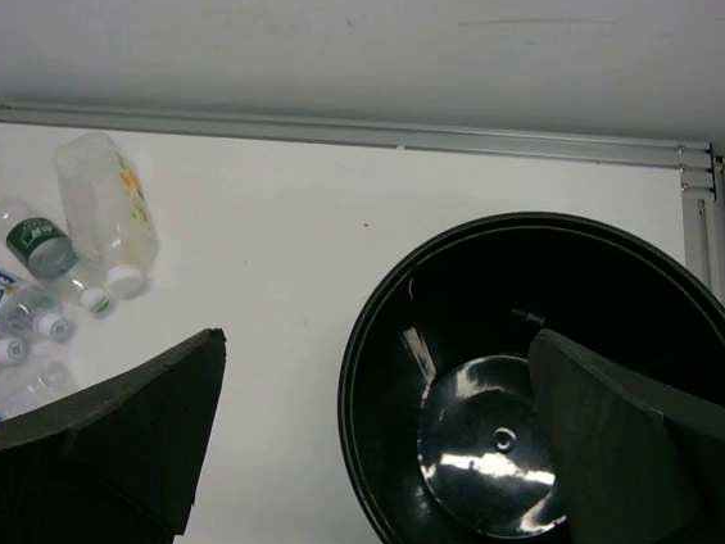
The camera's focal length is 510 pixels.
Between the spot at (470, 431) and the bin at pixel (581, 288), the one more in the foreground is the bin at pixel (581, 288).
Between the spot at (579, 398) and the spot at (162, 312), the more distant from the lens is the spot at (162, 312).
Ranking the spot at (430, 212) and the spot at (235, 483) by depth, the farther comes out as the spot at (430, 212).
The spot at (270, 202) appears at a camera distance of 69.5 centimeters.
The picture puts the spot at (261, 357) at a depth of 60.6 centimeters.
